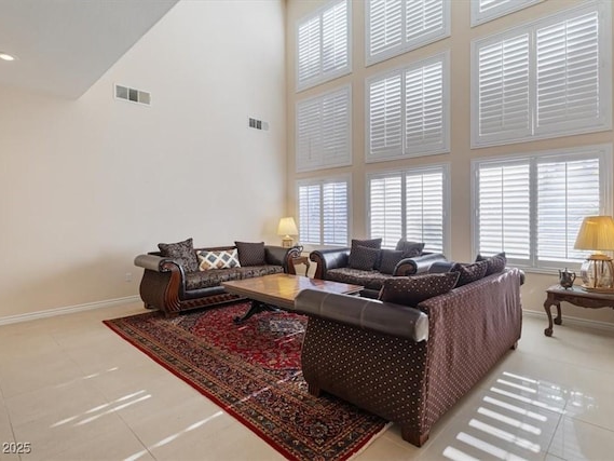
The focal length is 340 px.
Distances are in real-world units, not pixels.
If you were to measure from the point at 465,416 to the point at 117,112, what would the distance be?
18.3ft

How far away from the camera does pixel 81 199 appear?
4.76m

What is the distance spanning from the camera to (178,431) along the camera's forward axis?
2.03 metres

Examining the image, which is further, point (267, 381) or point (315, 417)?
point (267, 381)

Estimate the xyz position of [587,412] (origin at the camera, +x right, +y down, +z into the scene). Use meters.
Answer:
(1.80, 1.17, 2.14)

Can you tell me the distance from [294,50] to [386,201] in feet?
13.2

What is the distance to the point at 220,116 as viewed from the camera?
6.23 metres

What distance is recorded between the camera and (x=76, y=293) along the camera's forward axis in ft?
15.5

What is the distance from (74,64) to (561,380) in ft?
17.2

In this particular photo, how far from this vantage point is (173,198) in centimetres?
562

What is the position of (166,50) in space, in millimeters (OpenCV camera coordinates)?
(-2248, -2894, 5533)

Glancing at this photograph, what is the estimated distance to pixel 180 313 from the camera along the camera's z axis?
4.47 metres

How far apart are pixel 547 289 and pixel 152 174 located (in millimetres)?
5581

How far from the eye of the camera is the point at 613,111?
12.0 ft

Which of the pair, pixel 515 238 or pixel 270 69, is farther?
pixel 270 69

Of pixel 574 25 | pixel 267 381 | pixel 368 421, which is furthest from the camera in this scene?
pixel 574 25

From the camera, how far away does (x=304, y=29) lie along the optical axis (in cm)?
709

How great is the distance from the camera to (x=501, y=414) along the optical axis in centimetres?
215

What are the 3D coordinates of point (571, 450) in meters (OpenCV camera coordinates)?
(1.43, 1.19, 1.80)

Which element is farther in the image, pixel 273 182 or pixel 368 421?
pixel 273 182

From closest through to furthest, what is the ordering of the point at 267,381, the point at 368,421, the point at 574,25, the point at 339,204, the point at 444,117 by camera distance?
the point at 368,421 → the point at 267,381 → the point at 574,25 → the point at 444,117 → the point at 339,204

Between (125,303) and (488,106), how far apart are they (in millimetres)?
5879

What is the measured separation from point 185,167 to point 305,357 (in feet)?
14.4
